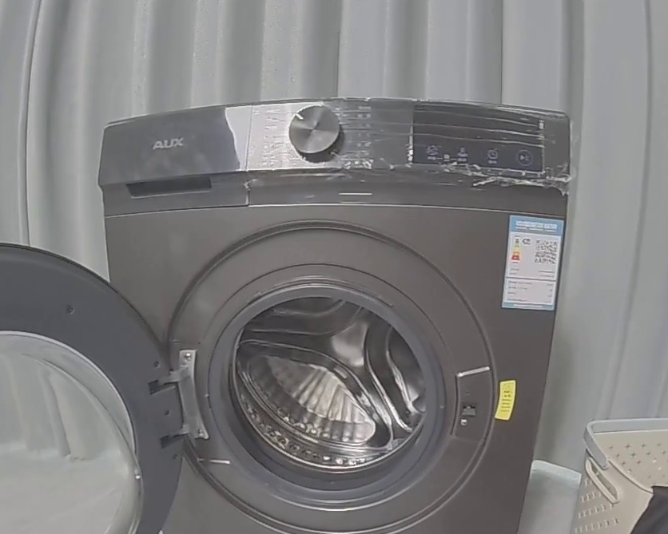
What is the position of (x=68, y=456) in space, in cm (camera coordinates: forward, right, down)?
(118.6, -90.9, 57.1)

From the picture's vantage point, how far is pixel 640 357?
0.974m

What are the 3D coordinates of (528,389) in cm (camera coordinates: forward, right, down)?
(47.7, 24.8, 15.1)

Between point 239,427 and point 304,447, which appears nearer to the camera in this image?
point 239,427

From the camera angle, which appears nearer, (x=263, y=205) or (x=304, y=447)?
(x=263, y=205)

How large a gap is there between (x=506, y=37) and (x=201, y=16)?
78.2 cm

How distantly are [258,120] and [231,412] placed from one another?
0.397m

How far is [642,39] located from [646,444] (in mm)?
1009

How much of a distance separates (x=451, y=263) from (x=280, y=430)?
1.303 ft

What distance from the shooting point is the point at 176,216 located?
1.749 feet

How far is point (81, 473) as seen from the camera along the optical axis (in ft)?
3.673

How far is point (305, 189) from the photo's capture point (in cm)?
49.9

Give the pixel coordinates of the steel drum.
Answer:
[327,380]

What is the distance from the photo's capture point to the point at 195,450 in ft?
1.878

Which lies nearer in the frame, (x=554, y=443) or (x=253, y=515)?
(x=253, y=515)

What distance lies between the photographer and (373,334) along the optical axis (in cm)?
57.5

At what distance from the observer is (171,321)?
55.3cm

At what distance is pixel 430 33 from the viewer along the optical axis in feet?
3.288
